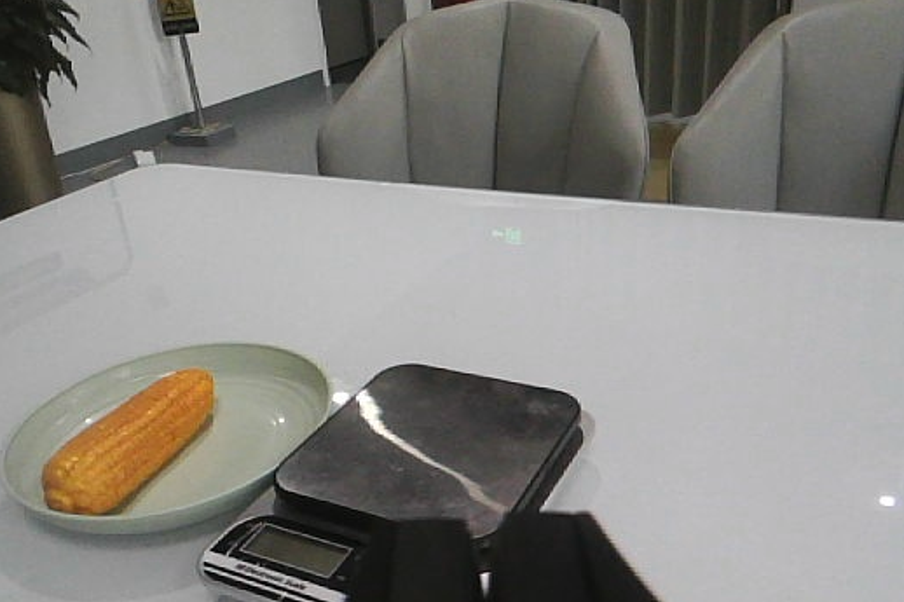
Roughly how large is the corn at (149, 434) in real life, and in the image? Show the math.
Actual size ≈ 12.2 cm
Opposite edges: (47, 504), (213, 391)
Size in the image = sqrt((213 - 47)^2 + (504 - 391)^2) = 201 px
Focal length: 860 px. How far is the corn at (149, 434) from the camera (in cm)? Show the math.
Distance = focal length * actual size / size in the image = 860 * 12.2 / 201 = 52.2 cm
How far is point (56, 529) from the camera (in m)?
0.496
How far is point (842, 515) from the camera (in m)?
0.461
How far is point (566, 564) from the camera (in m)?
0.098
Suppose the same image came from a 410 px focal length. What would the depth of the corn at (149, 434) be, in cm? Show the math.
Distance = focal length * actual size / size in the image = 410 * 12.2 / 201 = 24.9 cm
